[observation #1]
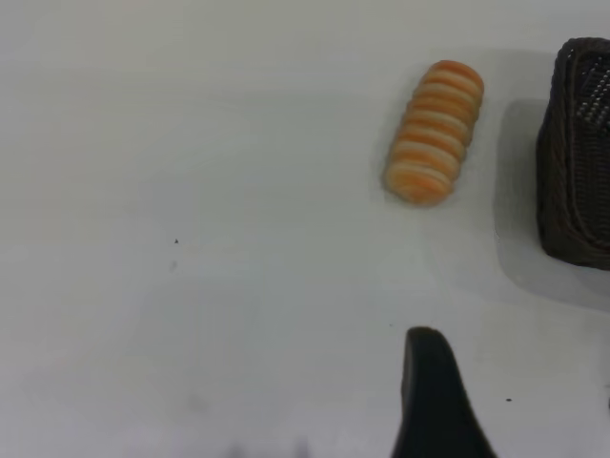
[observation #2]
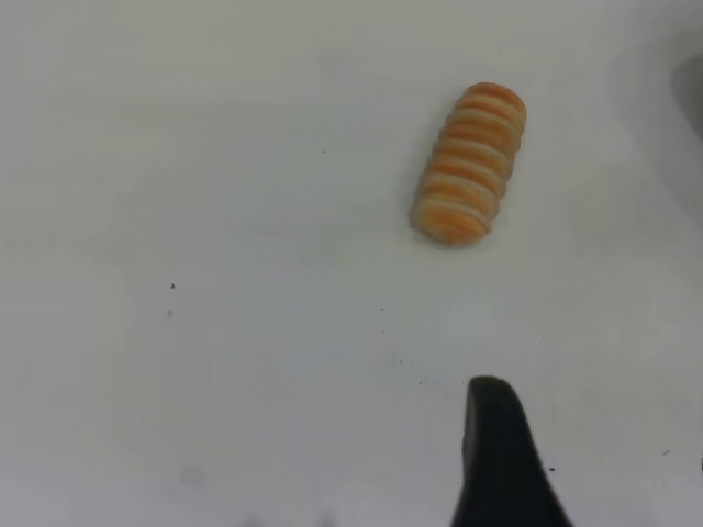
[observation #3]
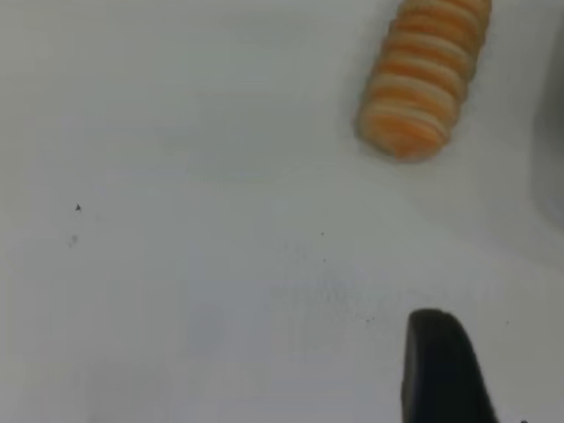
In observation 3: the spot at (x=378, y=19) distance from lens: 564mm
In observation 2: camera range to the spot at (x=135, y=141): 530mm
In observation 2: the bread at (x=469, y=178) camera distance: 508mm
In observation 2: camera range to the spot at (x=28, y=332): 466mm
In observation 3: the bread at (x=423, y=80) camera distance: 505mm
